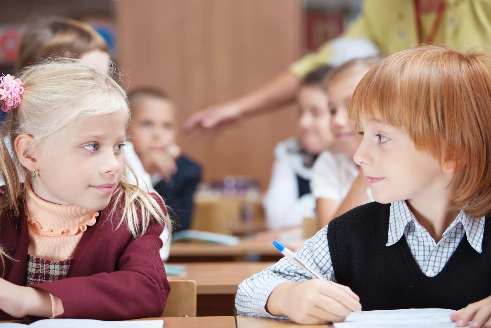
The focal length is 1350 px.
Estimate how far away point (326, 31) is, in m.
5.655
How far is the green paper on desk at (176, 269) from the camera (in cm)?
209.9
